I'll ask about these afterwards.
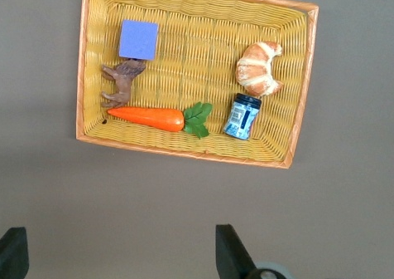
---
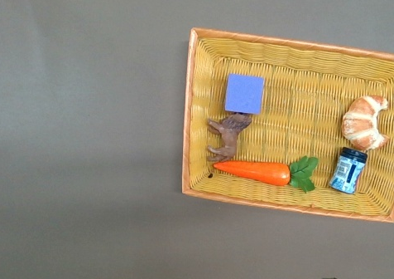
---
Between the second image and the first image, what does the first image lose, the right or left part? left
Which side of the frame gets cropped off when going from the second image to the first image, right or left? left
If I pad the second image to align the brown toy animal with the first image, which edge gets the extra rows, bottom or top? bottom
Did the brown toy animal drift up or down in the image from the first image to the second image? down
